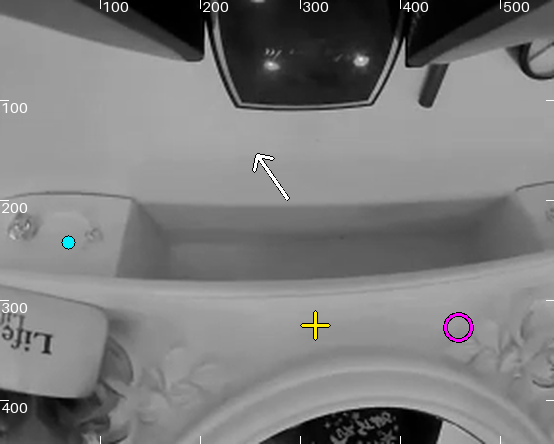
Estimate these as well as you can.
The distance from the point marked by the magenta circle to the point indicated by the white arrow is 0.292 m.
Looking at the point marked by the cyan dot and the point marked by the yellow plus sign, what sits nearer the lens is the point marked by the cyan dot.
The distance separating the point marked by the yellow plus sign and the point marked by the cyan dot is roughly 0.243 m.
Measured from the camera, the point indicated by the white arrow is 0.206 m away.
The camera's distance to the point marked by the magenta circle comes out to 0.291 m.
